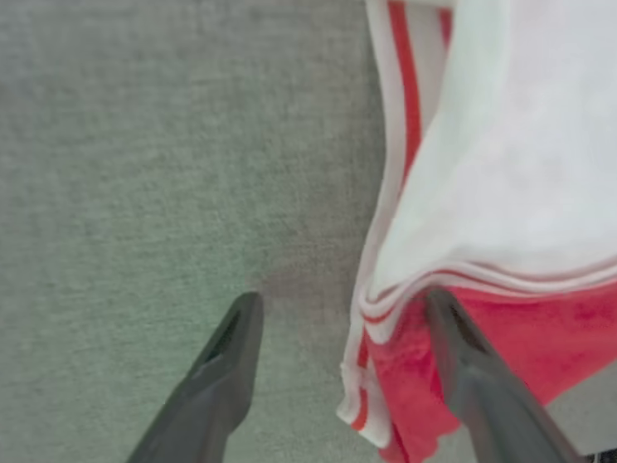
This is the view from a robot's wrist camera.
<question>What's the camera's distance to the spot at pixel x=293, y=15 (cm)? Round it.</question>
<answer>About 8 cm</answer>
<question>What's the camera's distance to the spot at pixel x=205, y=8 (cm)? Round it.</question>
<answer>About 8 cm</answer>
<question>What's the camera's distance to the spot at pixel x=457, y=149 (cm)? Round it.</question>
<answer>About 8 cm</answer>
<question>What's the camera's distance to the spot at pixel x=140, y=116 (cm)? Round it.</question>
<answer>About 9 cm</answer>
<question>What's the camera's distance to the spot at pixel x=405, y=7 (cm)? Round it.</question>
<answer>About 8 cm</answer>
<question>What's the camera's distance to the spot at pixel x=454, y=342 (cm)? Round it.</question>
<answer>About 8 cm</answer>
